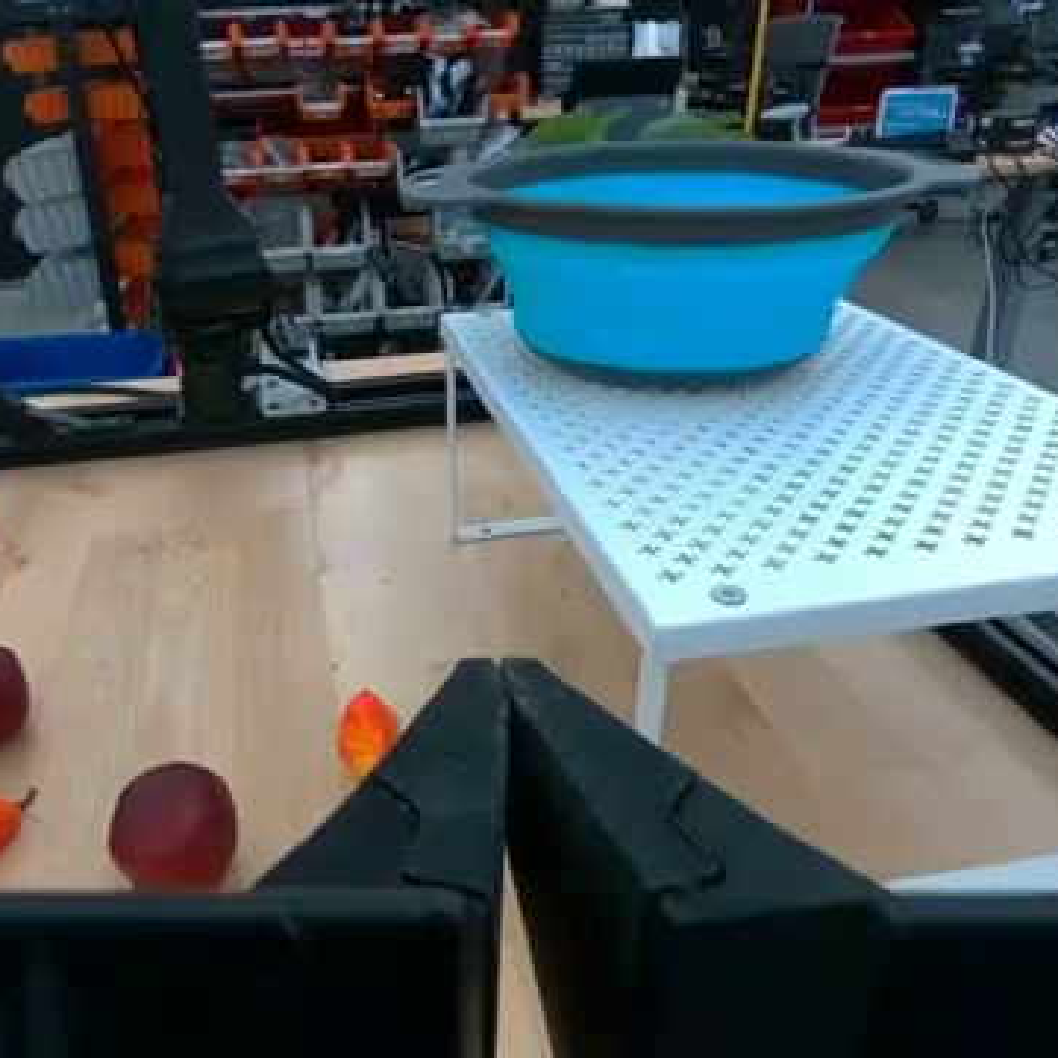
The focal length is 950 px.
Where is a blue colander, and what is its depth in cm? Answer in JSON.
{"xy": [686, 251], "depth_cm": 34.9}
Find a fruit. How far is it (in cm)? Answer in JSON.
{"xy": [171, 821], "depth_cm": 33.8}
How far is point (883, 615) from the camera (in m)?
0.263
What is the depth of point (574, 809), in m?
0.072
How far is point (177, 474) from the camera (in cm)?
70.3
